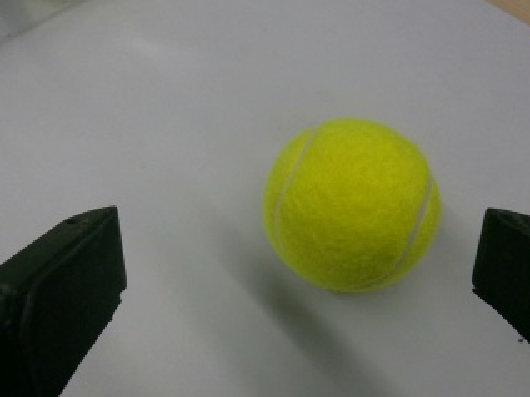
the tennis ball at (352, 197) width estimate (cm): 6.1
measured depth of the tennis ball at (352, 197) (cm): 11.3
